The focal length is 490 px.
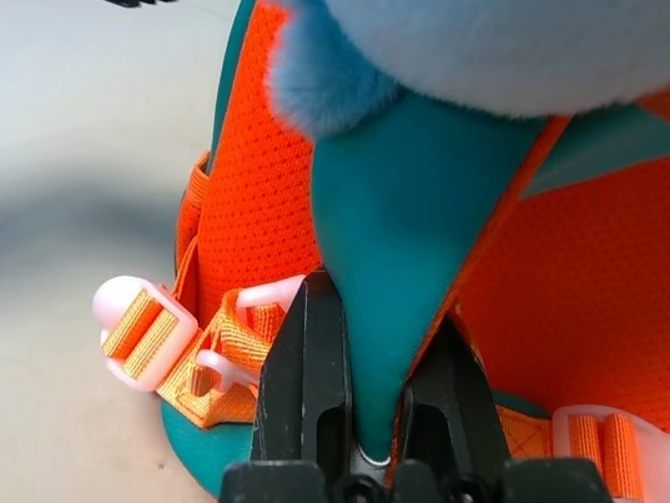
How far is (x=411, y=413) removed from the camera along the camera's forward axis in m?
0.09

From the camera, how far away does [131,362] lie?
5.68 inches

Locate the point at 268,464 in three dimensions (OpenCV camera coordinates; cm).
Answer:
(-0.9, 2.9, 6.5)

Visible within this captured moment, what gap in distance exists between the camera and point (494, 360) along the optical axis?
0.453 feet

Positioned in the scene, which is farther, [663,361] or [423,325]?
[663,361]

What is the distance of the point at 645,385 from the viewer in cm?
12.9

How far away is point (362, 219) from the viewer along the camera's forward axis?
0.08 metres

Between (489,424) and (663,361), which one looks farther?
(663,361)

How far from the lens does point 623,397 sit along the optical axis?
132mm

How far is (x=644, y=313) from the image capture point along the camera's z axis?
123mm

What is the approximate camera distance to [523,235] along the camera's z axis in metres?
0.12

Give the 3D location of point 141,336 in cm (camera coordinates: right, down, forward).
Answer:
(-5.8, 2.5, 14.4)

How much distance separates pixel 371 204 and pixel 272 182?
64mm

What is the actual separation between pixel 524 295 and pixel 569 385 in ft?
0.10

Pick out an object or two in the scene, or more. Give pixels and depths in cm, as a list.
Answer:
- backpack (396, 240): 8.1 cm

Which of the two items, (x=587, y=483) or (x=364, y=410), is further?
(x=364, y=410)

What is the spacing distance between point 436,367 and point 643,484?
7.1 cm
